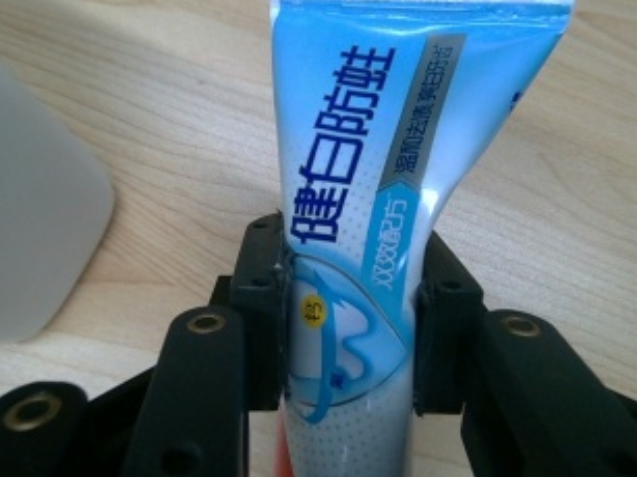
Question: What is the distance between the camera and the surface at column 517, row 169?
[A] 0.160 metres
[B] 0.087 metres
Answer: A

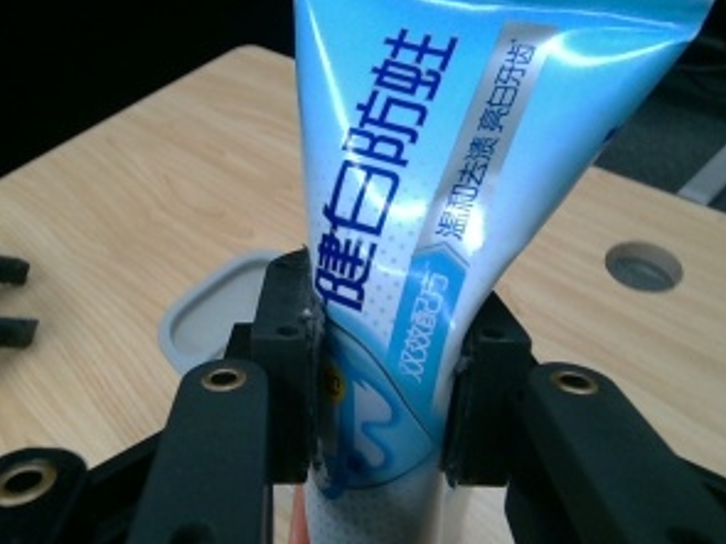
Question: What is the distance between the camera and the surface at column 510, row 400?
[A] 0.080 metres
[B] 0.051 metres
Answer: A

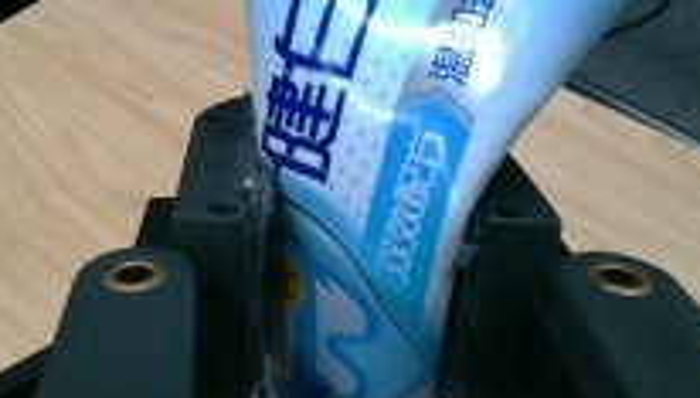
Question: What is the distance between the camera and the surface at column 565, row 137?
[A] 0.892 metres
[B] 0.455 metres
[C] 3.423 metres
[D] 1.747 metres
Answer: B

